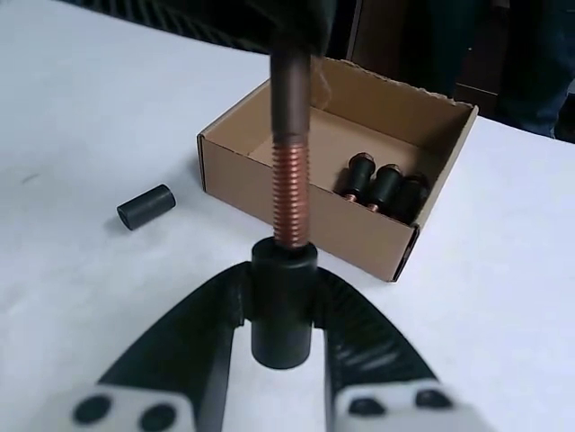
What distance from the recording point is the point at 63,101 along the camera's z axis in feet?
1.191

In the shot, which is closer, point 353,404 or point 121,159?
point 353,404

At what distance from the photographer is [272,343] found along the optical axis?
128mm

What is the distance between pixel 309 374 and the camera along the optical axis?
0.690 feet

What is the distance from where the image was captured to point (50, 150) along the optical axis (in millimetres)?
314

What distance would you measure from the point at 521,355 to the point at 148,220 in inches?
9.56

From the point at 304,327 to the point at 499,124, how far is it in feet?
1.185

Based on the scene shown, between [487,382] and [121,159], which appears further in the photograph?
[121,159]

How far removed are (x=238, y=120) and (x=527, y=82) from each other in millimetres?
813

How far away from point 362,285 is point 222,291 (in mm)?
153

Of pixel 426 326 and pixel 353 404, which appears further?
pixel 426 326

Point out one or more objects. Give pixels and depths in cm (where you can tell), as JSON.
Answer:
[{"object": "cardboard box", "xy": [266, 193]}, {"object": "loose black sleeve", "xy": [145, 207], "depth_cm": 26.9}]

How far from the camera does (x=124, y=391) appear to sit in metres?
0.078

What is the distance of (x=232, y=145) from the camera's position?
30.3 centimetres

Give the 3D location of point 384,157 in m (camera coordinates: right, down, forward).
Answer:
(0.076, -0.050, 0.344)

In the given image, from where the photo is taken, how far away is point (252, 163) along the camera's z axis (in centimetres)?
25.3

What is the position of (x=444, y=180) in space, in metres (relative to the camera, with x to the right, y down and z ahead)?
(0.097, -0.023, 0.264)

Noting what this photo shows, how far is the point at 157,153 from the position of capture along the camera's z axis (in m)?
0.327
